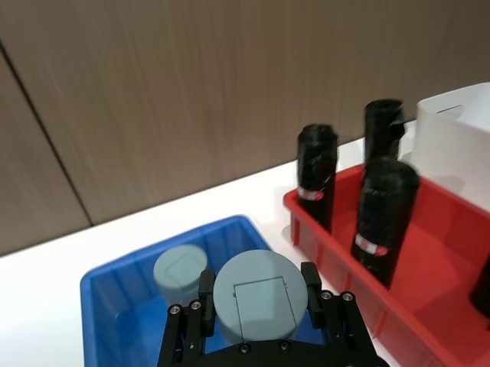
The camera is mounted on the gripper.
Not the length, the width: how wide is the black rolls? [inches] Return JSON.
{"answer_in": 1.5}
Find the distance between the black rolls and the camera. [inches] Return JSON.
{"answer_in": 9.0}
From this vantage point, how far off is the red tray? [inches] Return JSON.
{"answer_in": 14.3}
Calculate the distance from the black rolls @ (381,199) to the red tray @ (444,252). [inches] Return JSON.
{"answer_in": 8.1}
